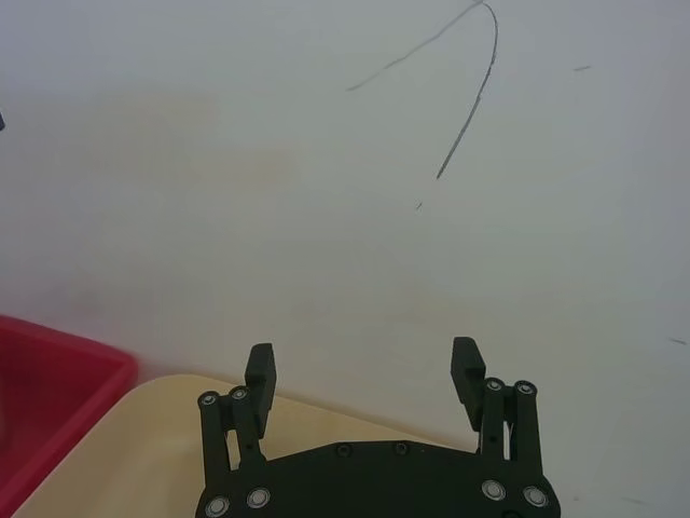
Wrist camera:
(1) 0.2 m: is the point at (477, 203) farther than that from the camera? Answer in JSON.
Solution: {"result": true}
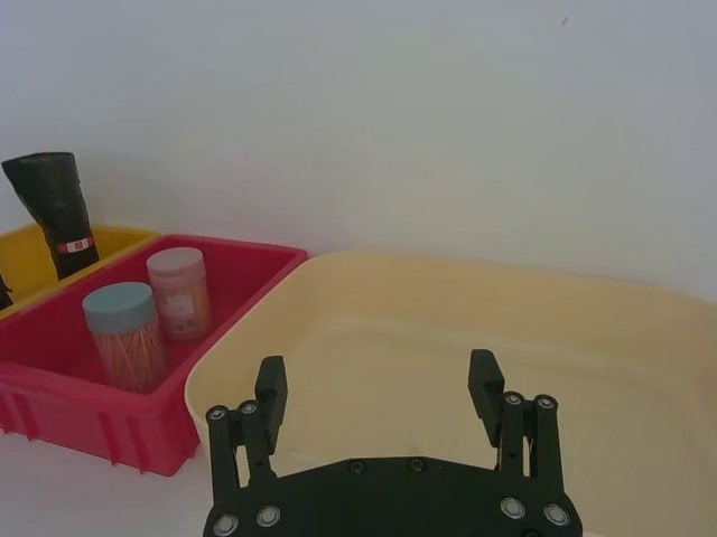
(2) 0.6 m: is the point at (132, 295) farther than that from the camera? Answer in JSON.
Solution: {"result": false}
